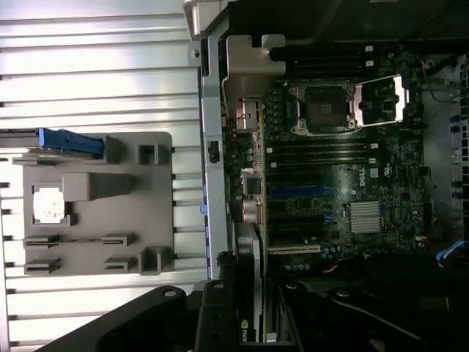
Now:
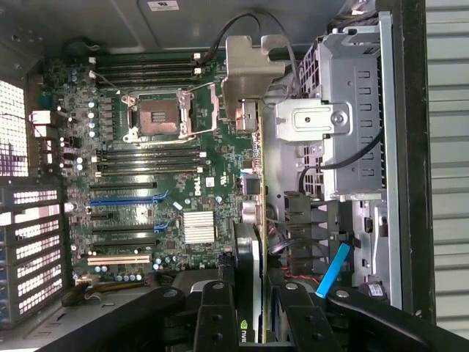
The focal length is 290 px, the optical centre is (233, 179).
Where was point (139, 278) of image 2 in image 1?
[307, 267]
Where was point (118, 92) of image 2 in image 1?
[285, 84]
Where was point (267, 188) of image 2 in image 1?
[424, 180]
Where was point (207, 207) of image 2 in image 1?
[371, 197]
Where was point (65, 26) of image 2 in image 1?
[269, 17]
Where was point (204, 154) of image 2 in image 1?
[376, 145]
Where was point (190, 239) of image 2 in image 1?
[356, 229]
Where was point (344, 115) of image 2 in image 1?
out of view
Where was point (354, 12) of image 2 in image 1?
out of view
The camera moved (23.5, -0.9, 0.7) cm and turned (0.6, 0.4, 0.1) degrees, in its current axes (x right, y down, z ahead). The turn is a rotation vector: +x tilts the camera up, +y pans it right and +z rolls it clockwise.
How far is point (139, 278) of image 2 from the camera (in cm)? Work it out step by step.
In image 1: (307, 267)
Lens distortion: small
Corrected for the turn = (307, 267) rotated by (-0.6, -0.4, -0.1) degrees = (305, 270)
Parallax in x = 305 − 139 = 166 px
Pixels from centre = 305 − 233 = 72 px
Depth = (focal length × move right − pixels from centre × move ahead) ÷ parallax = (290 × 23.5 − 72 × 0.7) ÷ 166 = (6815 − 50.4) ÷ 166 = 6764.6 ÷ 166 = 40.8 cm
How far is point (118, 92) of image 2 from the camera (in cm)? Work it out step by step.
In image 1: (285, 84)
Lens distortion: small
Corrected for the turn = (285, 84) rotated by (-0.6, -0.4, -0.1) degrees = (283, 87)
Parallax in x = 283 − 118 = 165 px
Pixels from centre = 283 − 233 = 50 px
Depth = (focal length × move right − pixels from centre × move ahead) ÷ parallax = (290 × 23.5 − 50 × 0.7) ÷ 165 = (6815 − 35) ÷ 165 = 6780 ÷ 165 = 41.1 cm
